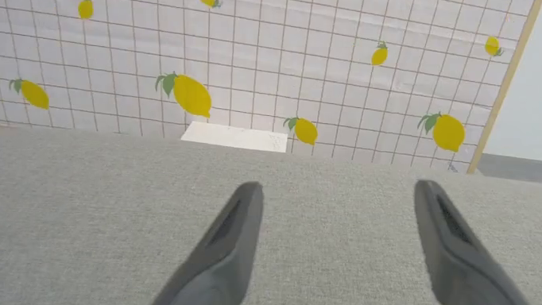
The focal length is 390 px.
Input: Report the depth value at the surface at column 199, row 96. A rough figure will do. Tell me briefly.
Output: Roughly 882 millimetres from the viewpoint.
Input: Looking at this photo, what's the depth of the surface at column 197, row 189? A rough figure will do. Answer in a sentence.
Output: Its depth is about 307 millimetres.
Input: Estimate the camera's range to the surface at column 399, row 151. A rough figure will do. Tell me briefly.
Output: Estimated at 905 millimetres.
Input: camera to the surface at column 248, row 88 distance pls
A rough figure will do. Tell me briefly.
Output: 863 millimetres or so.
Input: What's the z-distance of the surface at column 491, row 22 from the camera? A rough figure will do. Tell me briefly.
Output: 748 millimetres or so.
